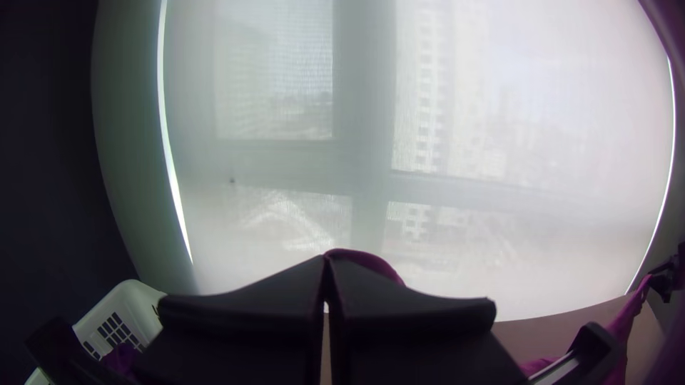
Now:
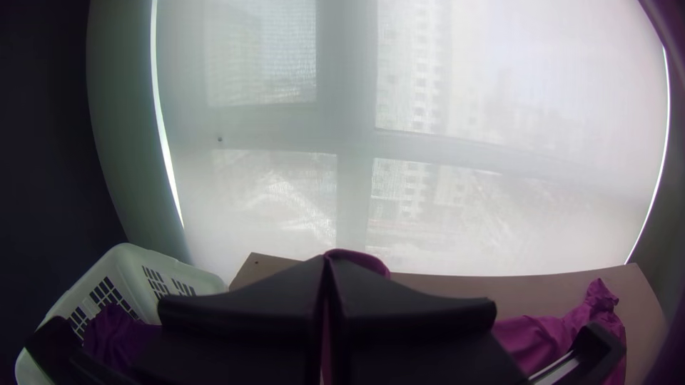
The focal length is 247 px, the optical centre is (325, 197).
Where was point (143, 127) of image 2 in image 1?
[150, 157]
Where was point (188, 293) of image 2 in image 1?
hidden
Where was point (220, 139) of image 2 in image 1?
[232, 180]
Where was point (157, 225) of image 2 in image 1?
[163, 255]
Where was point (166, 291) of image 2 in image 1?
hidden
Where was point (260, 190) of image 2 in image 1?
[272, 232]
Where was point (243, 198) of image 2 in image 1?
[255, 239]
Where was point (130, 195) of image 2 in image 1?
[136, 223]
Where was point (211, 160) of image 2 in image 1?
[222, 198]
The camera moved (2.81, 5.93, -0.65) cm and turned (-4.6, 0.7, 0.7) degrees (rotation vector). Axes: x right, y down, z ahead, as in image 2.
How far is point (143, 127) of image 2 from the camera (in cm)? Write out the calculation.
Match in image 1: (150, 157)
Lens distortion: too large to triangulate
Depth ~ 62.7 cm
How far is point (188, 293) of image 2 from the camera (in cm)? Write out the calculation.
Match in image 1: hidden, so can't triangulate
Depth ~ 42.4 cm
